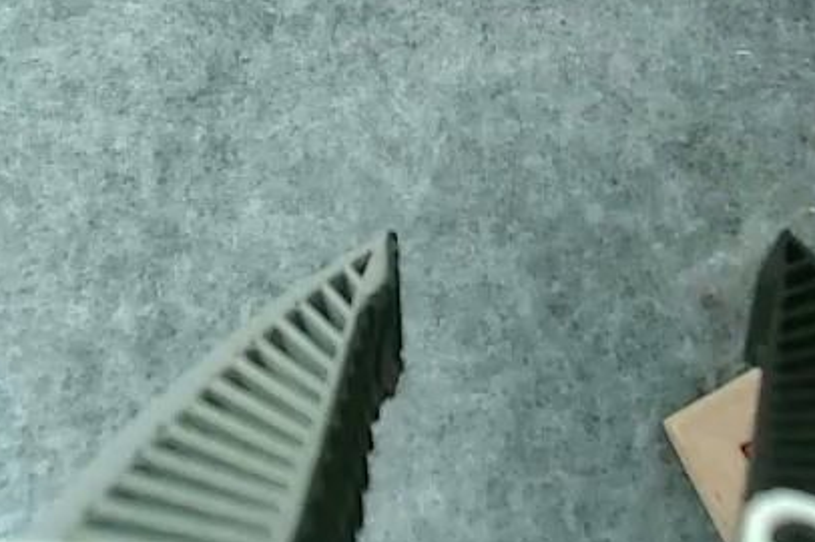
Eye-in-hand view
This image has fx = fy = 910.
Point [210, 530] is 4.1 in above the tabletop.
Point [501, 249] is 0.0 in above the tabletop.
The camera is 7.3 in above the tabletop.
